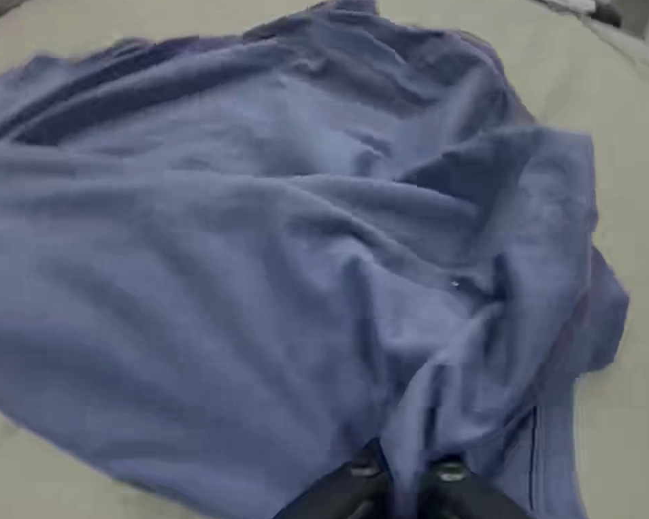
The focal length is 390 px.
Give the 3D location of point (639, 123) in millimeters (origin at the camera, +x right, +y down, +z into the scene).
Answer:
(292, -139, 270)

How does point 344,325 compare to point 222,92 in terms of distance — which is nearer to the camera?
point 344,325

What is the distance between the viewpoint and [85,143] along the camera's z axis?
224 millimetres

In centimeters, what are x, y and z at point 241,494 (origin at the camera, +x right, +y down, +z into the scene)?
(-2.9, 7.1, 10.5)

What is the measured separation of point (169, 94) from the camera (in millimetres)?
243

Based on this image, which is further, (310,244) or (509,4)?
(509,4)

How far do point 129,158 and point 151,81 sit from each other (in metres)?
0.071

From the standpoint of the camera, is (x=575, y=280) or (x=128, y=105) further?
(x=128, y=105)

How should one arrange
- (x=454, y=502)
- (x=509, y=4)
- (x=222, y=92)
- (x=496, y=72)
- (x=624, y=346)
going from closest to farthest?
(x=454, y=502)
(x=624, y=346)
(x=496, y=72)
(x=222, y=92)
(x=509, y=4)

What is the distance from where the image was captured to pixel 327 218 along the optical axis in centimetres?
15.0

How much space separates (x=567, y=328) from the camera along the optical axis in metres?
0.108

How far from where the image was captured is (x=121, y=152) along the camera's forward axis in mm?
215

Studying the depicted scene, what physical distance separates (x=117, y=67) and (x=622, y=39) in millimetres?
835

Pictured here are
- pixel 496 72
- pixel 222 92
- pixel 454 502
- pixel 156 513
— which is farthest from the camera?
pixel 222 92

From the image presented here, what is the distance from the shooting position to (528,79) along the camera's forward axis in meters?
0.300

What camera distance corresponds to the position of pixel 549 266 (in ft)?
0.373

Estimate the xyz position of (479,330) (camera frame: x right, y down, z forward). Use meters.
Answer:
(0.049, 0.023, 0.116)

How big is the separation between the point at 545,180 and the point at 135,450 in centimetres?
17.8

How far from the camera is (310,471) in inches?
4.24

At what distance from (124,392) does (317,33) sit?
0.272m

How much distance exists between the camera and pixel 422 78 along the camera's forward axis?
24.5 centimetres

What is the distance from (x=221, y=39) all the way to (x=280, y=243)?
0.259 metres
